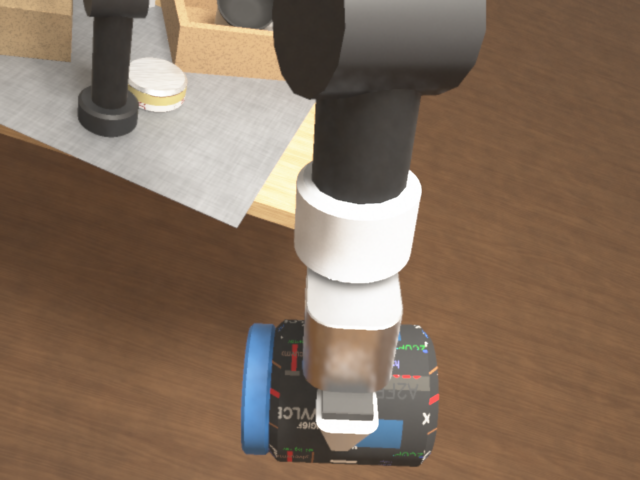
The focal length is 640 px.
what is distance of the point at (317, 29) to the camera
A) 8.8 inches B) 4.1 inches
A
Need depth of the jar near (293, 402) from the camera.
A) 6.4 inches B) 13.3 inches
B
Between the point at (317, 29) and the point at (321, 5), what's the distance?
0.3 inches
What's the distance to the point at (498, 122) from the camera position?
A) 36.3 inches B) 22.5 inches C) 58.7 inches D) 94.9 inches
D
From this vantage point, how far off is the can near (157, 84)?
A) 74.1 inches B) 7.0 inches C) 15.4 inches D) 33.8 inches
D
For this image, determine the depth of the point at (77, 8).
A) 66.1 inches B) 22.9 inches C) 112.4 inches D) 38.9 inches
D
